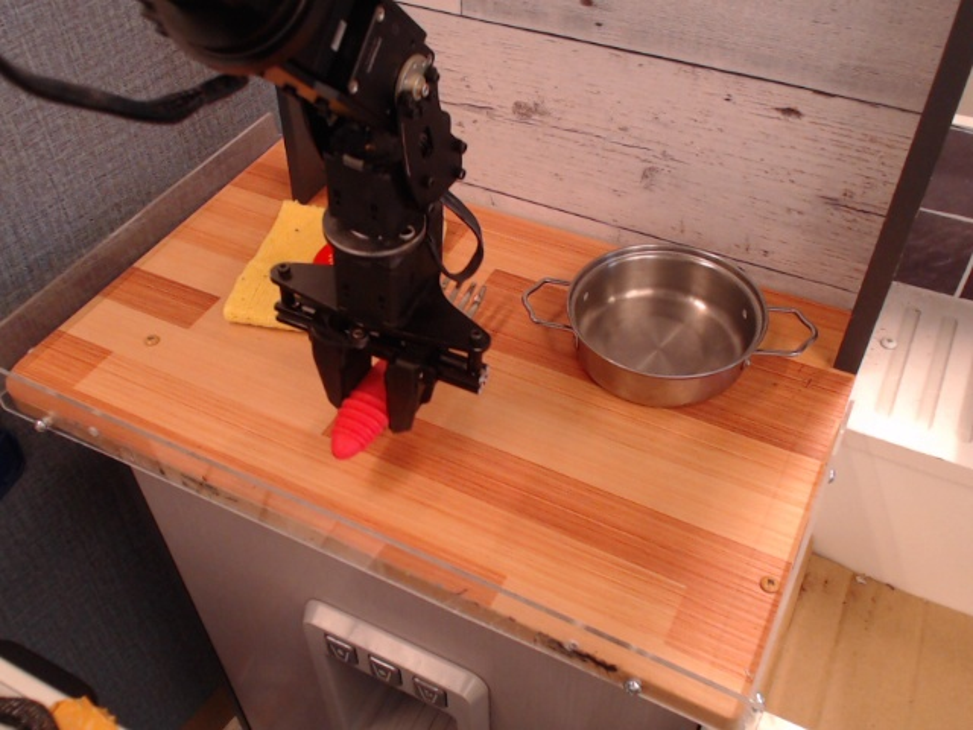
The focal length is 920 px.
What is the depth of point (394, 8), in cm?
27.2
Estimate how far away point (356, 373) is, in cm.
43.6
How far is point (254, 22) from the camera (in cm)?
21.9
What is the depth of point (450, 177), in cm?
35.2
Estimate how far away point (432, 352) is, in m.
0.39
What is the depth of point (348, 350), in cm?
41.8
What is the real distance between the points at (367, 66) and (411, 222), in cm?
9.1
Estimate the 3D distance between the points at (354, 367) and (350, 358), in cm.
1.0
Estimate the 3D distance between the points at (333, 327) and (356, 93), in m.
0.15
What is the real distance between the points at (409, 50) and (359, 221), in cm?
7.7
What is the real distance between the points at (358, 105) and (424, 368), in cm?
14.0
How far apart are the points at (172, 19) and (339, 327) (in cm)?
19.0
